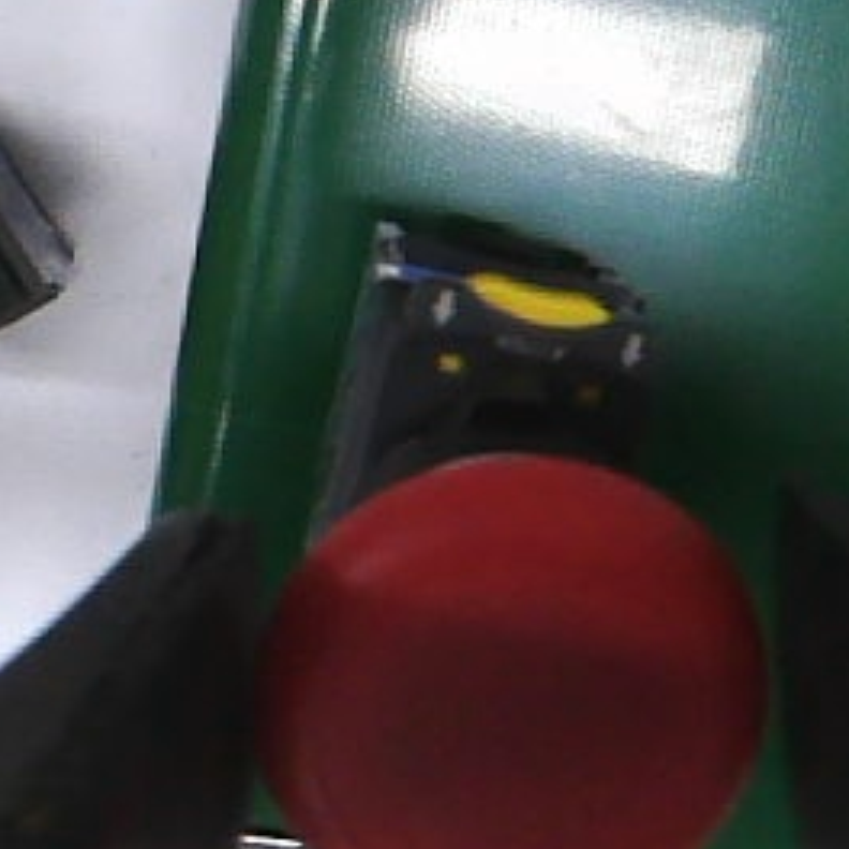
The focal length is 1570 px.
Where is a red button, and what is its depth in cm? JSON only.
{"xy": [516, 683], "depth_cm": 11.7}
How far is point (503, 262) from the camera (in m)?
0.164
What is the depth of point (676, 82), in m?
0.192
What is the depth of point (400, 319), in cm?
15.1
